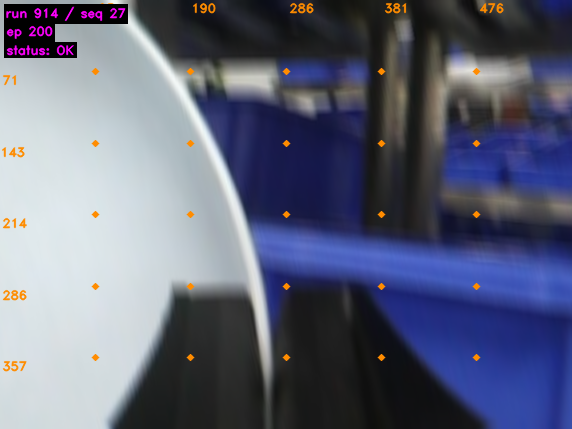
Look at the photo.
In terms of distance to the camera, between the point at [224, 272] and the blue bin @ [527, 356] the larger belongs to the blue bin @ [527, 356].
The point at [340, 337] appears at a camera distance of 4.0 inches.
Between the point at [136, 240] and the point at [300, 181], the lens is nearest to the point at [136, 240].
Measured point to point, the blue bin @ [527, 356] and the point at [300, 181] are 31.4 inches apart.
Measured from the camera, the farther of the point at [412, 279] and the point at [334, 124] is the point at [334, 124].
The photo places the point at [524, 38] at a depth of 40.8 inches.
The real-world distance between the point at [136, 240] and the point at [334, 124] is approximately 39.3 inches.
